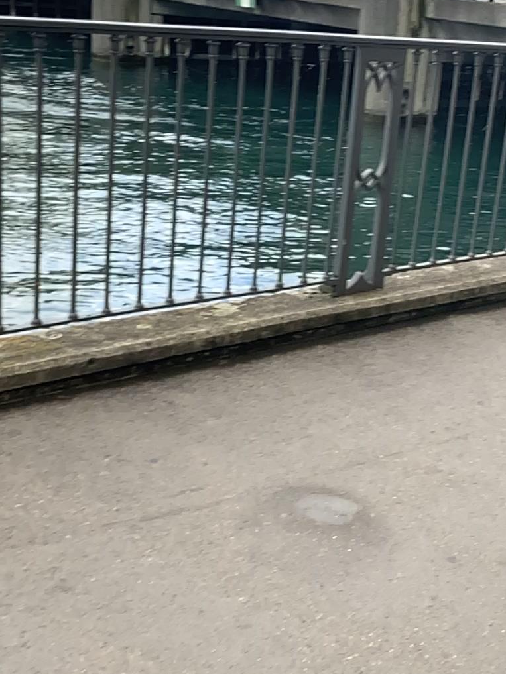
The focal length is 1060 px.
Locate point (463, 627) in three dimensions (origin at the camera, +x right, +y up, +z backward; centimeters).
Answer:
(47, -65, -234)

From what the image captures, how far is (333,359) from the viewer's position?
153 inches

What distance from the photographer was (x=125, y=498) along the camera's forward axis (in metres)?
2.81

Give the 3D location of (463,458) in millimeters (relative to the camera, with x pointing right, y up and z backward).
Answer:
(637, -370, -3180)

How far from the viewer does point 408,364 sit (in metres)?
3.89

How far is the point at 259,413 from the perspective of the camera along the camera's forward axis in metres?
3.38

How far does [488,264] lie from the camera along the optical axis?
4750 mm

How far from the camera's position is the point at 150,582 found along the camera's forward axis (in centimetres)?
244

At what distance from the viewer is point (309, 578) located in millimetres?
2502

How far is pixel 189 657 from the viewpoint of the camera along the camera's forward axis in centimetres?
218

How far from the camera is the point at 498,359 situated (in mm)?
3999

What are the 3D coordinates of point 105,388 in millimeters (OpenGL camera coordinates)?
(-474, -168, -3480)
